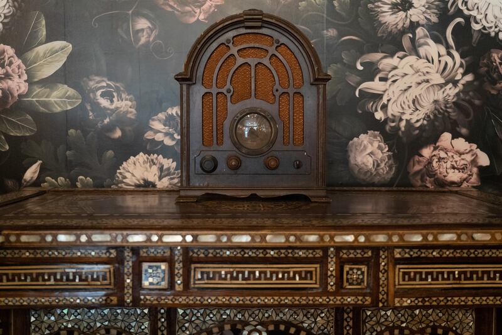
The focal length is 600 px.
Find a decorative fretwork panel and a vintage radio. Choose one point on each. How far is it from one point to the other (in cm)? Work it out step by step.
Decorative fretwork panel: at (255, 275), depth: about 125.8 cm
Vintage radio: at (252, 111), depth: about 150.2 cm
Gap in the image plane: about 36.9 cm
Depth gap = 150.2 - 125.8 = 24.4 cm
Straight-line distance = sqrt(gap in the image plane^2 + depth gap^2) = sqrt(36.9^2 + 24.4^2) = 44.2 cm
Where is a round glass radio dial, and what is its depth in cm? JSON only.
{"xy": [253, 131], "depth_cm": 150.1}
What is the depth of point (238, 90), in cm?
151.9
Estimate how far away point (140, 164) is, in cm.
174.3
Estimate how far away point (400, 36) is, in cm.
173.3
